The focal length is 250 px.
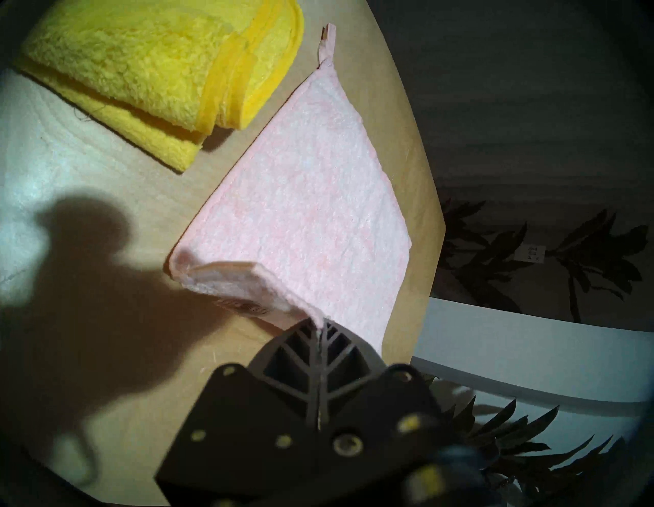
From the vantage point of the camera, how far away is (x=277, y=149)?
0.657 feet

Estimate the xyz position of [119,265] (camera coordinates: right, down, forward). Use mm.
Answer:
(-115, 8, 127)

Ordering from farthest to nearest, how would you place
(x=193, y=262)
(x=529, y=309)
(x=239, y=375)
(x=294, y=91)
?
(x=529, y=309) > (x=294, y=91) > (x=193, y=262) > (x=239, y=375)

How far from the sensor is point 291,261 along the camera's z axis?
0.742ft

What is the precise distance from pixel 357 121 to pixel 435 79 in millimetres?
768

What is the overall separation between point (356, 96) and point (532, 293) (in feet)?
3.80

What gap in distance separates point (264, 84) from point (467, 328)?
0.84 meters

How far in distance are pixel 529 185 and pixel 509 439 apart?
103.6 cm

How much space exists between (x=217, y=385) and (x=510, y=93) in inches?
42.51

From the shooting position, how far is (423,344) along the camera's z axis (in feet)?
2.58

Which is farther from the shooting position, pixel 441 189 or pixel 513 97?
pixel 441 189

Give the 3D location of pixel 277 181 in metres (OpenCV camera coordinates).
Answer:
(-0.038, -0.059, 0.205)

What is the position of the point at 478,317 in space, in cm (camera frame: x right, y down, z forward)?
(48.7, 20.4, 73.1)

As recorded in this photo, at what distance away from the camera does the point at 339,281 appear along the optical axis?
0.29m

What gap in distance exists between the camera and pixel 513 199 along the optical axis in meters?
1.06

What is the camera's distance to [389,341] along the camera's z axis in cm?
44.7

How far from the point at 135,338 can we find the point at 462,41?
102.6cm

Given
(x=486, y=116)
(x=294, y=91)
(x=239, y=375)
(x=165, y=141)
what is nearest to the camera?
(x=239, y=375)

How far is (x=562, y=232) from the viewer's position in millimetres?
1038

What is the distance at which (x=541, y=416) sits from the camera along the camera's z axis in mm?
697

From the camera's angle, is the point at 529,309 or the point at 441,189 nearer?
the point at 529,309

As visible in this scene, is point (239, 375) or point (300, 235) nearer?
point (239, 375)

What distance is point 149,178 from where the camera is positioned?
135 mm
